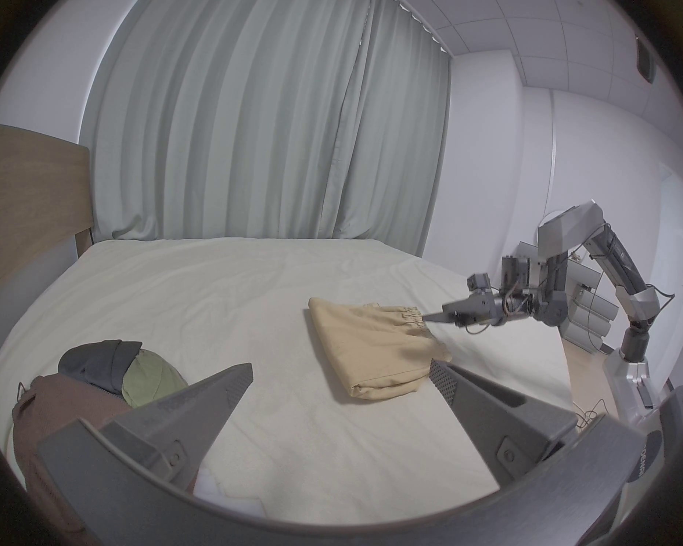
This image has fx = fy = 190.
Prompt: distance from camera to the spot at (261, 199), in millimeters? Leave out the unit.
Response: 1018

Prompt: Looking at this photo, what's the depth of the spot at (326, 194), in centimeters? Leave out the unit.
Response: 123.6

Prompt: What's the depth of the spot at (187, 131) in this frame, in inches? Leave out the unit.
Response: 24.8

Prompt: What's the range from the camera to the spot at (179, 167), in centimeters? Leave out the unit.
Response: 68.8

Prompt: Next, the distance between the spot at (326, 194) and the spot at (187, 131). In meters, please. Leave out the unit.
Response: 0.910

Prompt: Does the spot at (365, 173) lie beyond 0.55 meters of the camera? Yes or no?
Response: yes

